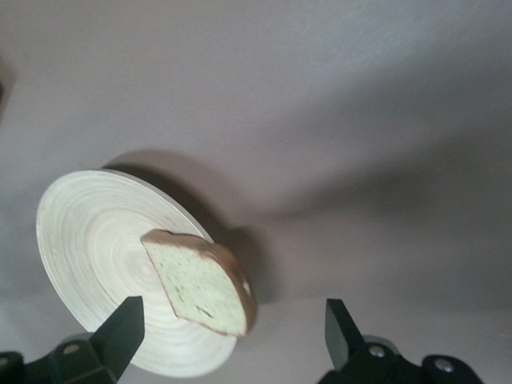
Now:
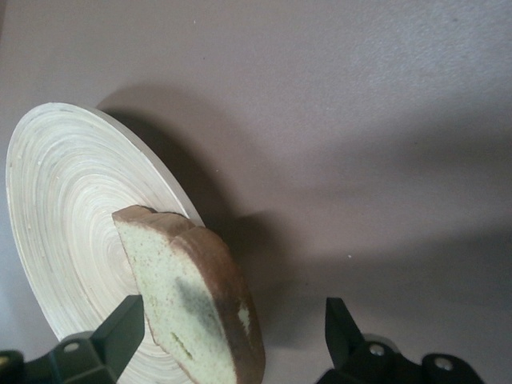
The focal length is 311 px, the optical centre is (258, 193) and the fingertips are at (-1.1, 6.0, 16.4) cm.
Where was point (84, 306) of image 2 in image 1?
[107, 304]
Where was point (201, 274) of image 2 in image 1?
[223, 269]
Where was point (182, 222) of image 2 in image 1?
[202, 242]
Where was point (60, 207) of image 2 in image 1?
[83, 234]
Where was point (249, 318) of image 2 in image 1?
[247, 287]
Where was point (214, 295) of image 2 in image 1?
[231, 279]
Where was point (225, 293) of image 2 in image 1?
[236, 277]
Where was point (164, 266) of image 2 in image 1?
[193, 267]
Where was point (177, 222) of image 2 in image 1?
[200, 242]
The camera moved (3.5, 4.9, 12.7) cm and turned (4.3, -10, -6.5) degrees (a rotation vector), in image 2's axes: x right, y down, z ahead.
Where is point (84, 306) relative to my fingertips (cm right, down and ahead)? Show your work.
Same point in image 1: (107, 304)
Lens distortion: small
With the camera's turn undone = (107, 304) rotated by (-4.3, 10, 6.5) degrees = (154, 308)
Shift in x = 154 − 84 = 70 px
Pixels from centre = 154 − 258 = -104 px
Depth = (focal length × move right − pixels from centre × move ahead) ÷ shift = (311 × 3.5 − (-104) × 12.7) ÷ 70 = (1088.5 − (-1320.8)) ÷ 70 = 2409.3 ÷ 70 = 34.4 cm
Right of the camera ≈ -19.5 cm
Down from the camera ≈ 12.7 cm
From the fingertips = (right, down, depth) − fingertips = (-19.5, 12.7, 34.4) − (-1.1, 6.0, 16.4) = (-18.4, 6.7, 18.0) cm
Between the fingers? no
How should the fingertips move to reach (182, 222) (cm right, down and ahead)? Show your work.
Same point in image 1: (202, 242)
Lens distortion: small
With the camera's turn undone = (202, 242) rotated by (-4.3, 10, 6.5) degrees = (250, 262)
Shift in x = 250 − 182 = 68 px
Pixels from centre = 250 − 258 = -8 px
Depth = (focal length × move right − pixels from centre × move ahead) ÷ shift = (311 × 3.5 − (-8) × 12.7) ÷ 68 = (1088.5 − (-101.6)) ÷ 68 = 1190.1 ÷ 68 = 17.5 cm
Right of the camera = (x − centre x) × depth ÷ focal length = (182 − 258) × 17.5 ÷ 311 = -4.3 cm
Down from the camera = (y − centre y) × depth ÷ focal length = (222 − 193) × 17.5 ÷ 311 = 1.6 cm
From the fingertips = (right, down, depth) − fingertips = (-4.3, 1.6, 17.5) − (-1.1, 6.0, 16.4) = (-3.2, -4.4, 1.1) cm
Between the fingers? no
